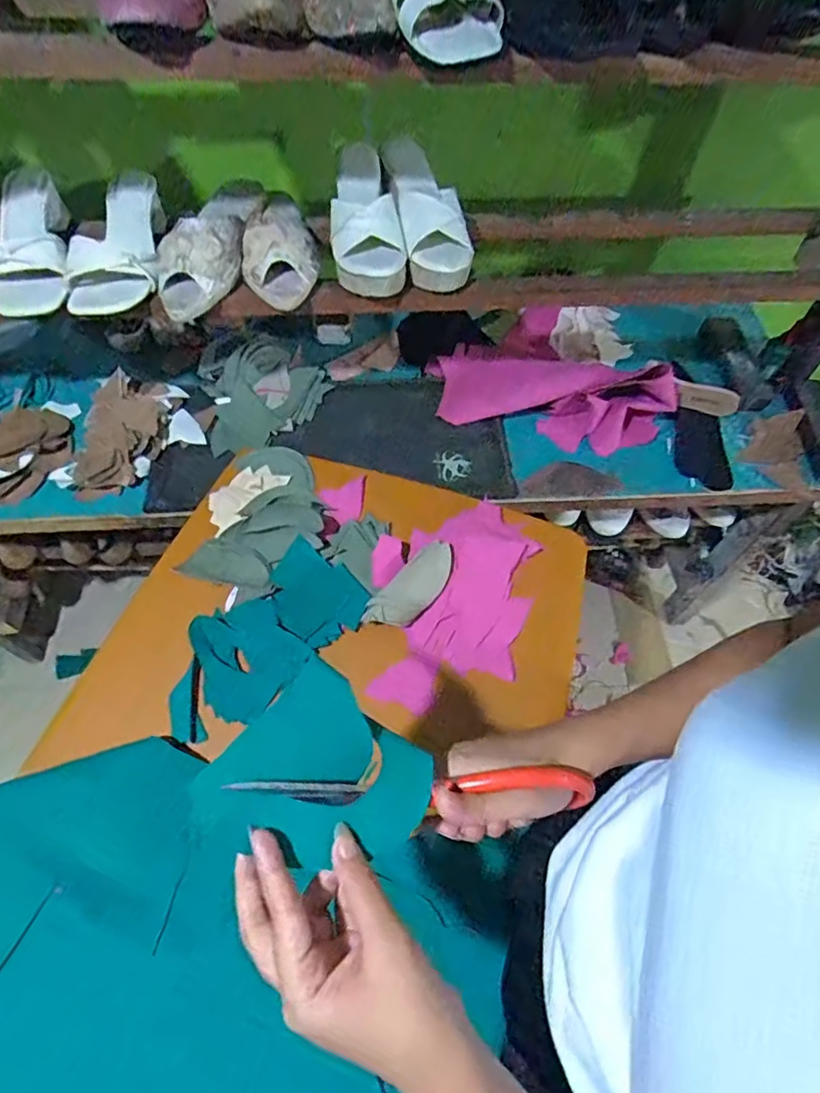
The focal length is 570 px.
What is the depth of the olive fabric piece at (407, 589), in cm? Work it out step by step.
Endpoints: (444, 542), (365, 624)
Real span ≈ 12.5 cm
Apparent span = sqrt((444 - 365)^2 + (624 - 542)^2) = 114 px
Depth = focal length * real span / apparent span = 570 * 12.5 / 114 = 62.5 cm
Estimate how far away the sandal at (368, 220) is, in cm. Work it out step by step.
Endpoints: (347, 146), (378, 298)
Real span ≈ 18.9 cm
Apparent span = sqrt((378 - 347)^2 + (298 - 146)^2) = 155 px
Depth = focal length * real span / apparent span = 570 * 18.9 / 155 = 69.5 cm
